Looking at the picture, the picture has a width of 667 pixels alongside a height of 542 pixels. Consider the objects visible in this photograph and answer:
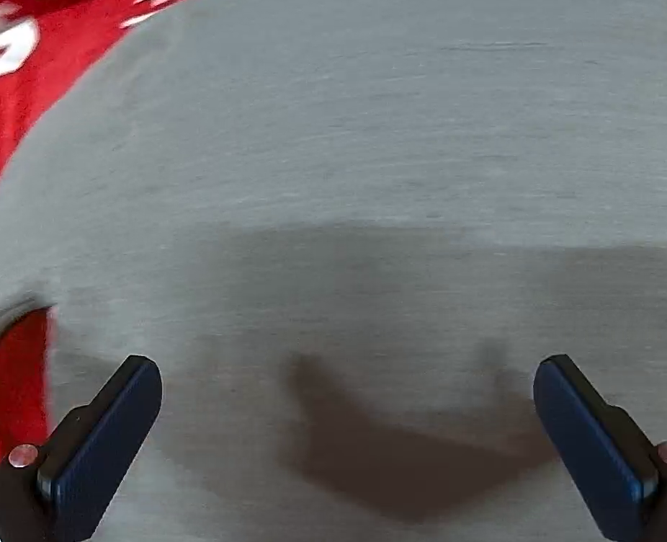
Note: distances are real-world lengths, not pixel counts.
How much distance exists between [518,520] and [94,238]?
0.223 m

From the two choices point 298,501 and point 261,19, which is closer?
point 298,501

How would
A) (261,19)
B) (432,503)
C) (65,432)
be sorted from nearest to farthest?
(65,432), (432,503), (261,19)

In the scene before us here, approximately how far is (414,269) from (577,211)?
0.065 metres

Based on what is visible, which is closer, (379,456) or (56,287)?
(379,456)

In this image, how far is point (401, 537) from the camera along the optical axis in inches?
5.63

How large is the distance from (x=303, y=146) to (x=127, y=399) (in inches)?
4.86

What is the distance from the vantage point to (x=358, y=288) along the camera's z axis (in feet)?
0.521

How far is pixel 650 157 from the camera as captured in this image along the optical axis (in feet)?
0.463

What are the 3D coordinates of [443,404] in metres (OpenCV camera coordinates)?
(0.037, 0.046, 0.144)

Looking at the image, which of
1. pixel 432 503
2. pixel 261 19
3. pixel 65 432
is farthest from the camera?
pixel 261 19

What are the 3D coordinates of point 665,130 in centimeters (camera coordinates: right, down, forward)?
(14.1, -5.6, 14.2)

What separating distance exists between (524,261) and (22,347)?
10.33 inches

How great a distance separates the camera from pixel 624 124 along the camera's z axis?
0.148 metres

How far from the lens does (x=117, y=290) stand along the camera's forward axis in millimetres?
187

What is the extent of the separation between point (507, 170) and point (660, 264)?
70 mm

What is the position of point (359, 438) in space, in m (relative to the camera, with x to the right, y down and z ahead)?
(0.009, 0.060, 0.151)

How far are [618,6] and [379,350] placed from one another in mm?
203

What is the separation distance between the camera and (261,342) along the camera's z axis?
0.543ft

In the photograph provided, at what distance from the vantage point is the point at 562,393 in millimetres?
96

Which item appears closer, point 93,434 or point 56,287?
point 93,434

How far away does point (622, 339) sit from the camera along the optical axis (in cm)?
12.8

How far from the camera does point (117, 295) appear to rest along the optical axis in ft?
0.613
